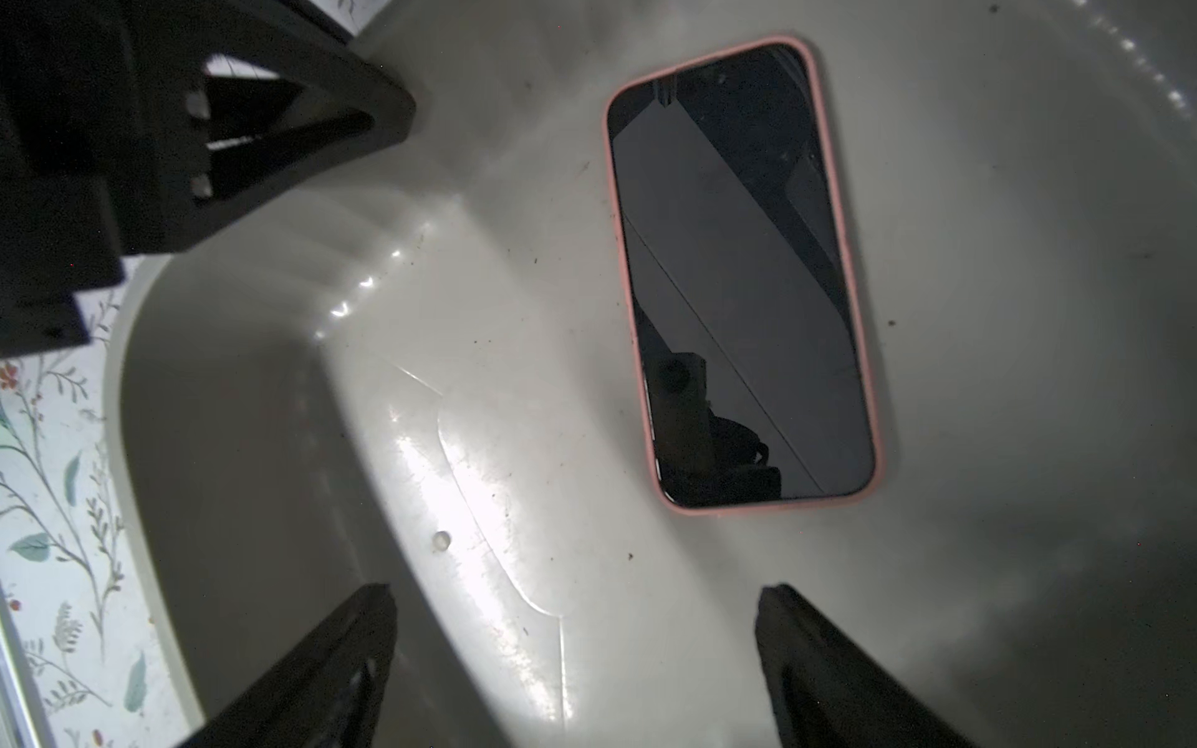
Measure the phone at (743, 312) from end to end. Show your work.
Actual size ≈ 15.3 cm
Edges: (707, 56), (772, 506)
Size in the image = √((772 - 707)² + (506 - 56)²) = 455 px
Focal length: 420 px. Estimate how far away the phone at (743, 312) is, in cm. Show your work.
Distance = focal length × actual size / size in the image = 420 × 15.3 / 455 = 14.1 cm
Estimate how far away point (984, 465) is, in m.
0.135
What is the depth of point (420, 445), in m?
0.177
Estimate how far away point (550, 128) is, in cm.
17.0
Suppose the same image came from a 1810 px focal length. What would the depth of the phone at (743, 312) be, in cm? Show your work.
Distance = focal length × actual size / size in the image = 1810 × 15.3 / 455 = 60.9 cm
